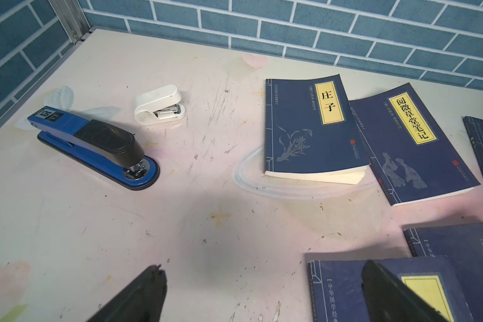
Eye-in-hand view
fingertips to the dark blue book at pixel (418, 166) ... 30.5 centimetres
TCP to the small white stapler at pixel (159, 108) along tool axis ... 21.3 centimetres
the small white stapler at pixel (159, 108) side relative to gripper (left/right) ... Left
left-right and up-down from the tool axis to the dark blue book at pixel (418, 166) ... 22.4 centimetres to the right, then 7.1 centimetres down
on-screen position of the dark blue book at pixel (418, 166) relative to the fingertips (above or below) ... Above
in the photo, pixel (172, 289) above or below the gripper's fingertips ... Below
